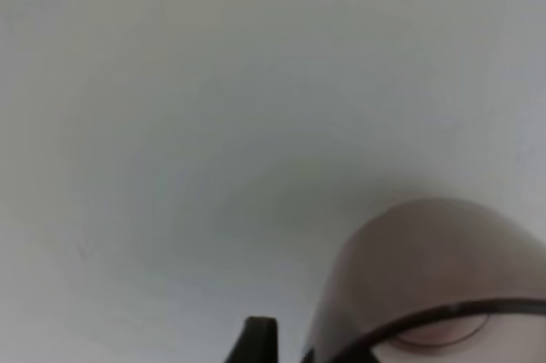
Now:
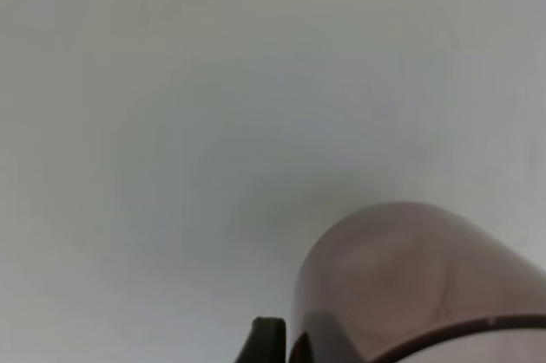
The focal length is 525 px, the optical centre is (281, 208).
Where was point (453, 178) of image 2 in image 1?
[484, 163]
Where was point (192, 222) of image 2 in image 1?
[179, 213]
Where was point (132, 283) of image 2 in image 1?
[111, 284]
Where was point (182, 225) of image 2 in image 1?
[168, 217]
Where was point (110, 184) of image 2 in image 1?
[82, 170]
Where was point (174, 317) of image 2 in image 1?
[160, 322]
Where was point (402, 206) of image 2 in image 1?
[424, 195]
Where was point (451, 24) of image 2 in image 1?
out of view
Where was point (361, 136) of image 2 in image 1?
[377, 113]
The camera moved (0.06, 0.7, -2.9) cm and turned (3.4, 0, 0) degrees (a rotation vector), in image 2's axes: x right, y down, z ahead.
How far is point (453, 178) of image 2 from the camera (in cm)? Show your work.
In image 1: (484, 163)
Lens distortion: small
With the camera's turn undone = (484, 163) rotated by (-3.4, 0, 0) degrees = (483, 194)
Parallax in x = 483 - 453 = 30 px
Pixels from centre = 483 - 281 = 202 px
Depth = (focal length * move right - pixels from centre * move ahead) / parallax = (525 * 0.06 - 202 * (-2.9)) / 30 = (31.5 - (-585.8)) / 30 = 617.3 / 30 = 20.6 cm
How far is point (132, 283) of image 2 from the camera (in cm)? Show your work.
In image 1: (111, 284)
Lens distortion: small
With the camera's turn undone = (111, 284) rotated by (-3.4, 0, 0) degrees = (109, 316)
Parallax in y = 316 - 283 = 33 px
Pixels from centre = 316 - 208 = 108 px
Depth = (focal length * move down - pixels from centre * move ahead) / parallax = (525 * 0.7 - 108 * (-2.9)) / 33 = (367.5 - (-313.2)) / 33 = 680.7 / 33 = 20.6 cm
